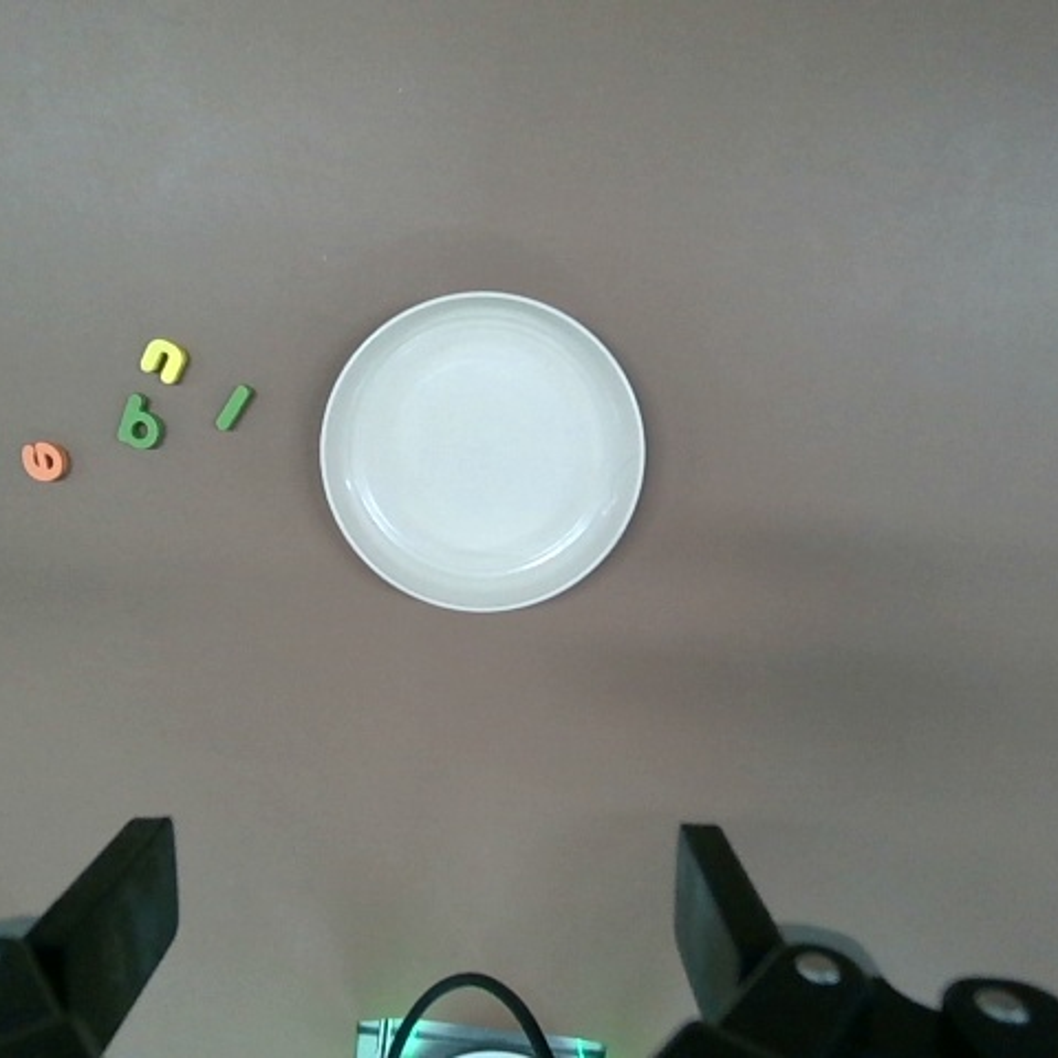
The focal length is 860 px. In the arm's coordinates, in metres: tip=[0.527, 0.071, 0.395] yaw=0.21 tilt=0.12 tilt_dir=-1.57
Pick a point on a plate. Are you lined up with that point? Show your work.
Plate: at (481, 446)
Spot straight below the gripper: (483, 480)
Gap right in the image: about -0.001 m
Gap up in the image: about 0.022 m
Image right, in the arm's axes = (cos(yaw), sin(yaw)) = (cos(0.21), sin(0.21)) = (0.978, 0.208)
Image up, in the arm's axes = (-sin(yaw), cos(yaw)) = (-0.208, 0.978)
Move = gap right * image right + gap up * image up = -0.001 * (0.978, 0.208) + 0.022 * (-0.208, 0.978) = (-0.006, 0.021) m
Target = tip + move = (0.527, 0.071) + (-0.006, 0.021) = (0.521, 0.092) m
Length of the move = sqrt((-0.006)^2 + 0.021^2) = 0.022 m
Lined up (within 0.02 m)? 0.022 >= 0.02, so no
